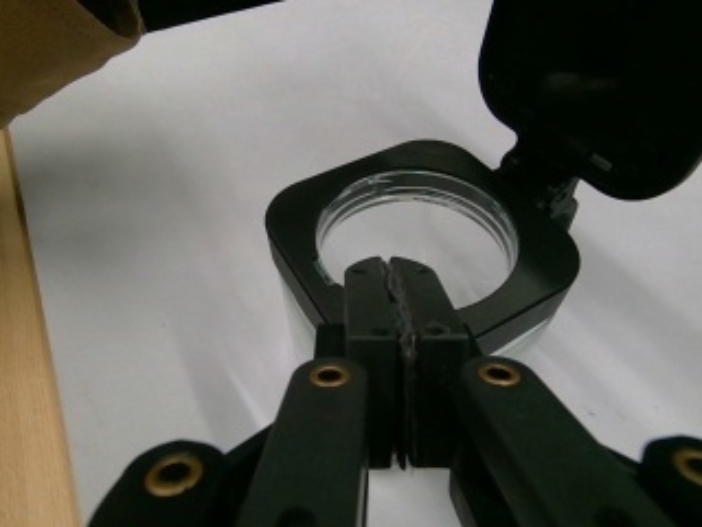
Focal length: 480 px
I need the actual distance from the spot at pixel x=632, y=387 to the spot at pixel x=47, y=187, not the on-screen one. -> Approximately 0.313 m.
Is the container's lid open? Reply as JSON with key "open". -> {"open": true}
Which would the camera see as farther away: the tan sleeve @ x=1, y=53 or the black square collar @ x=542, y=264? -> The tan sleeve is the farther one.
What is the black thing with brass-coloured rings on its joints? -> It is the robot's or hand-held gripper.
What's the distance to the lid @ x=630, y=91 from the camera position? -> 0.122 m or so.
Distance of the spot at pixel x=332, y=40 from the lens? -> 0.385 m from the camera.
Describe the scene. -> A black gripper points toward a clear container with a squarish black rim and an open hinged lid, standing on a white surface. A strip of light wood runs along the left side. Part of a brown object and something dark show at the top left.
